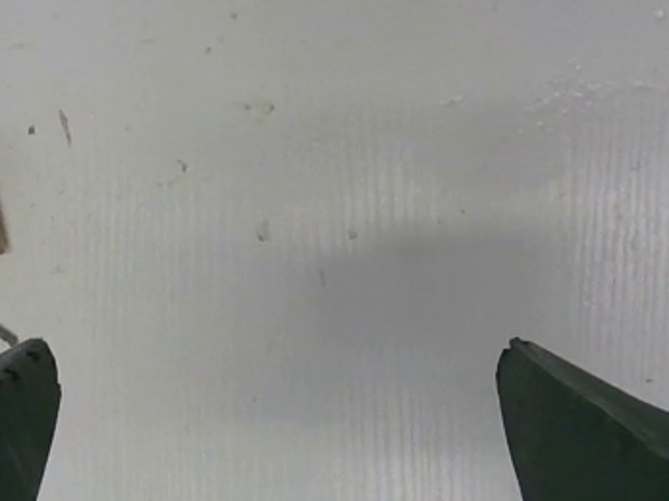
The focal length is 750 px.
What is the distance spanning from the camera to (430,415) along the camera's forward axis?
0.29 metres

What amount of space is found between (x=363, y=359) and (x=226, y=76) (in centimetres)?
12.4

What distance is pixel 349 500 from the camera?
0.30m

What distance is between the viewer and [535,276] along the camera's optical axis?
28.0cm

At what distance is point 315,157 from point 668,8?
0.13m

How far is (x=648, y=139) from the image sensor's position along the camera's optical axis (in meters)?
0.27

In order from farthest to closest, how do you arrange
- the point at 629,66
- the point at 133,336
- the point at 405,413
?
the point at 133,336
the point at 405,413
the point at 629,66

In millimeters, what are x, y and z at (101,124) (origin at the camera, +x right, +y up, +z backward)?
(-98, 53, -309)

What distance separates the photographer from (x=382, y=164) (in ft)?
0.94

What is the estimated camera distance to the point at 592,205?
27.5cm

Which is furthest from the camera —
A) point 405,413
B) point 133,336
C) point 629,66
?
point 133,336

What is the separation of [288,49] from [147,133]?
6.7cm

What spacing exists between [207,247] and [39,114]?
0.09 meters

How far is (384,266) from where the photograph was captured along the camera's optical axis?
0.951 feet

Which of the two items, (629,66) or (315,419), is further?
(315,419)

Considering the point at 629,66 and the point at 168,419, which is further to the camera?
the point at 168,419

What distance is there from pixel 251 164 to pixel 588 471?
0.694ft

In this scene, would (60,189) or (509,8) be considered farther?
(60,189)

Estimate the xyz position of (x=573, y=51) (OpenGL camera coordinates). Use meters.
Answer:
(0.084, 0.071, -0.273)

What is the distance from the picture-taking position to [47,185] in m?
0.32

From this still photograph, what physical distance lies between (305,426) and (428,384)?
5.2cm

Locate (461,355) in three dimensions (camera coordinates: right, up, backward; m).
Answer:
(0.048, -0.040, -0.286)

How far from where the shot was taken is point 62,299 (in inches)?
12.47
